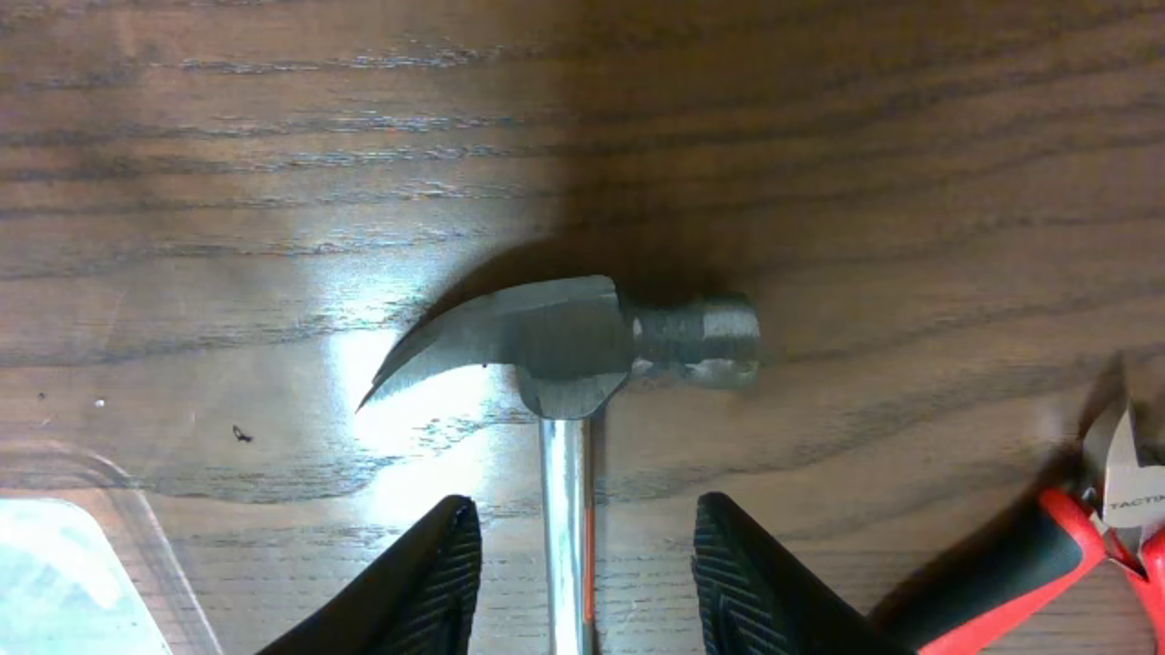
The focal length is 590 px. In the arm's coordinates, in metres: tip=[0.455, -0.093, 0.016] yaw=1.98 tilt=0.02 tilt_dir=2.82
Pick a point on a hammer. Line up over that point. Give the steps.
Hammer: pixel (585, 339)
Spot straight below the gripper: (575, 457)
Gap right in the image ≈ 0.002 m
Gap up in the image ≈ 0.032 m
Image right, in the arm's axes = (cos(yaw), sin(yaw)) = (cos(1.98), sin(1.98)) = (-0.398, 0.917)
Image up, in the arm's axes = (-sin(yaw), cos(yaw)) = (-0.917, -0.398)
Move = gap right × image right + gap up × image up = 0.002 × (-0.398, 0.917) + 0.032 × (-0.917, -0.398) = (-0.030, -0.011) m
New position = tip + move = (0.455, -0.093) + (-0.030, -0.011) = (0.425, -0.104) m
Length of the move = √((-0.030)² + (-0.011)²) = 0.032 m
Already lined up (within 0.02 m)? 0.032 ≥ 0.02, so no
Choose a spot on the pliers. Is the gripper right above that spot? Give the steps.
Pliers: pixel (1089, 524)
Spot straight below the gripper: (575, 457)
Gap right in the image ≈ 0.099 m
Gap up in the image ≈ -0.010 m
Image right, in the arm's axes = (cos(yaw), sin(yaw)) = (cos(1.98), sin(1.98)) = (-0.398, 0.917)
Image up, in the arm's axes = (-sin(yaw), cos(yaw)) = (-0.917, -0.398)
Move = gap right × image right + gap up × image up = 0.099 × (-0.398, 0.917) + (-0.010) × (-0.917, -0.398) = (-0.030, 0.095) m
New position = tip + move = (0.455, -0.093) + (-0.030, 0.095) = (0.425, 0.002) m
Length of the move = √((-0.030)² + 0.095²) = 0.100 m
Lined up (within 0.02 m)? 0.100 ≥ 0.02, so no
